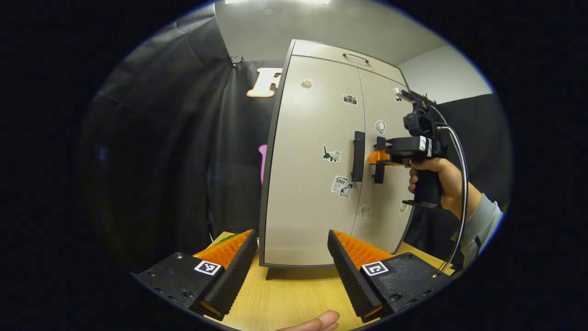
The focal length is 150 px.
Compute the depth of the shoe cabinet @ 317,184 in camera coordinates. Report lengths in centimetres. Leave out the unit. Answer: 35.3
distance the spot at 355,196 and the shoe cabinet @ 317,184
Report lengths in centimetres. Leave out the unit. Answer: 11.7
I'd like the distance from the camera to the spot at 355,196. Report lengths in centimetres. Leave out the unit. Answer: 36.1
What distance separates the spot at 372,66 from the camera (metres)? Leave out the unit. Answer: 0.379
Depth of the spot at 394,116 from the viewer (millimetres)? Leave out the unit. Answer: 373
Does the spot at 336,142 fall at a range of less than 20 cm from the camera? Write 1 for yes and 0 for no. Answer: 0
